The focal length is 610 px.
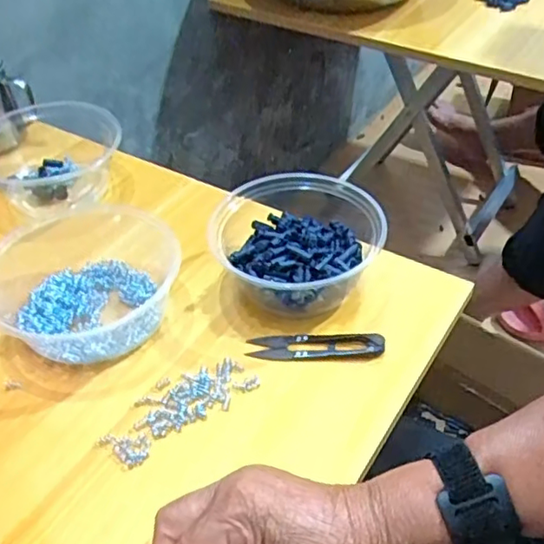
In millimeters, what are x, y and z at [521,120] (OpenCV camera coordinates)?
(541, -330, 1308)

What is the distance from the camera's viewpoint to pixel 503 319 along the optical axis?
1.086 metres

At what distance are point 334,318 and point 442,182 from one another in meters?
0.792

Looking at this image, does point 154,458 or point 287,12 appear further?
point 287,12

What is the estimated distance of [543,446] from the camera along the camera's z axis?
299 millimetres

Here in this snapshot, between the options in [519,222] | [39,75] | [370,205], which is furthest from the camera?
[519,222]

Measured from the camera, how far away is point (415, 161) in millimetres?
1505

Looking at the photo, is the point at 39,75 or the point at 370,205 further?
the point at 39,75

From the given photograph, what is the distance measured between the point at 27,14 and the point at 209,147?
1.342 feet

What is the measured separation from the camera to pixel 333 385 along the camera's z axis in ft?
1.432

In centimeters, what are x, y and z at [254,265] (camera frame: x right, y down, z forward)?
(-1.3, -0.5, 46.8)

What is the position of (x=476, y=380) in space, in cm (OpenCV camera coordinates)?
(29.7, 15.7, 85.5)

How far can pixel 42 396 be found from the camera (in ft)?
1.451

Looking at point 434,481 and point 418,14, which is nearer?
point 434,481

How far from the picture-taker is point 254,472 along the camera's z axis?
1.056 feet

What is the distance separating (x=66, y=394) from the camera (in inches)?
17.44

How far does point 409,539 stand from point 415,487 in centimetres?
2.7

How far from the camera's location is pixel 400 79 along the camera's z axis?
3.484ft

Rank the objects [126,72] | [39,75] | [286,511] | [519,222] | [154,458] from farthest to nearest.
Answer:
1. [519,222]
2. [126,72]
3. [39,75]
4. [154,458]
5. [286,511]

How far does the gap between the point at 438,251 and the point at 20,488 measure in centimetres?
103.9

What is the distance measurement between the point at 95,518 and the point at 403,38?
73.5 centimetres

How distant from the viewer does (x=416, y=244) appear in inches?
51.24

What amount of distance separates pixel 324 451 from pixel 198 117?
0.760 metres
